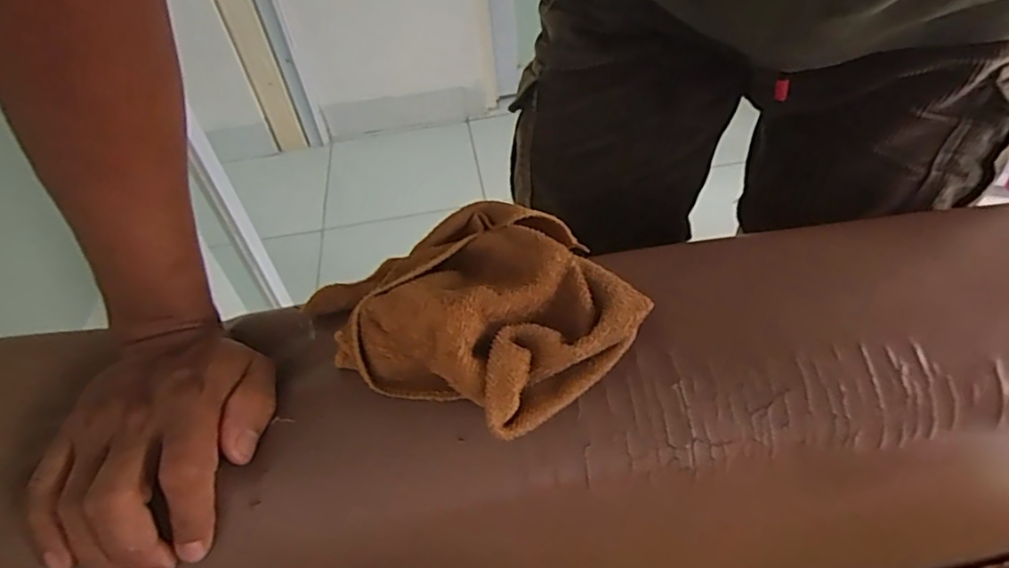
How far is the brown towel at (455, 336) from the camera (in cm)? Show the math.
Edge pixels: (338, 368), (570, 230)
True span: about 14.4 cm
Span in pixels = sqrt((570 - 338)^2 + (368 - 230)^2) = 270 px
Focal length: about 580 px
Depth = focal length * true span / span in pixels = 580 * 14.4 / 270 = 30.9 cm
